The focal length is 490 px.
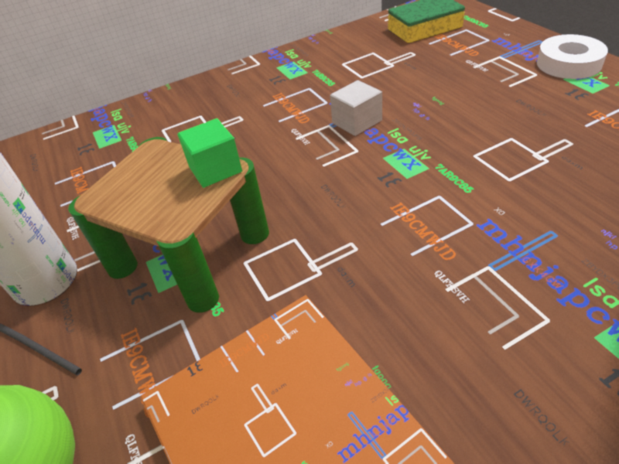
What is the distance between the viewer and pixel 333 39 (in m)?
0.68

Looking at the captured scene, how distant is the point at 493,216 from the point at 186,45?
0.62 meters

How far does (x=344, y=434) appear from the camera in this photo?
280 mm

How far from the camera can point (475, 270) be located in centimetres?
37.0

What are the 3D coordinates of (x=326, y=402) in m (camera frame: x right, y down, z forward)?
(0.011, 0.103, 0.294)

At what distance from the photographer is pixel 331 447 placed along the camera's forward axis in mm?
276

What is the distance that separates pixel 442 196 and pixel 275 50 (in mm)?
365

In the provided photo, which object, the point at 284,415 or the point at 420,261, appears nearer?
the point at 284,415

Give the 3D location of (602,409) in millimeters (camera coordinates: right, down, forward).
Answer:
(173, 105, 288)

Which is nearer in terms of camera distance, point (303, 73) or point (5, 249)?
point (5, 249)

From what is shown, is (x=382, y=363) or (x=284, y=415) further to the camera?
(x=382, y=363)

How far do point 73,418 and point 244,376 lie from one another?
116mm

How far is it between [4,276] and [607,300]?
17.10 inches

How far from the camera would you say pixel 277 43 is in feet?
2.93

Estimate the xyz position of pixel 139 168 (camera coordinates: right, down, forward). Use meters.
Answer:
(-0.133, -0.049, 0.382)

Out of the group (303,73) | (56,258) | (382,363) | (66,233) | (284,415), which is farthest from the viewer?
(303,73)

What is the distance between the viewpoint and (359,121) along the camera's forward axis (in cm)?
50.0

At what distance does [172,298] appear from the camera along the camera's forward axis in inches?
15.02

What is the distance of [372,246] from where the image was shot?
398 mm

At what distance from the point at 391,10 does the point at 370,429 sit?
0.56 metres

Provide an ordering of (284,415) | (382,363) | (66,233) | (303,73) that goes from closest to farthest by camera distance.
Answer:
(284,415), (382,363), (66,233), (303,73)

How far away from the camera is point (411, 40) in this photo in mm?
641

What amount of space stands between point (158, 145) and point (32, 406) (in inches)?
8.62
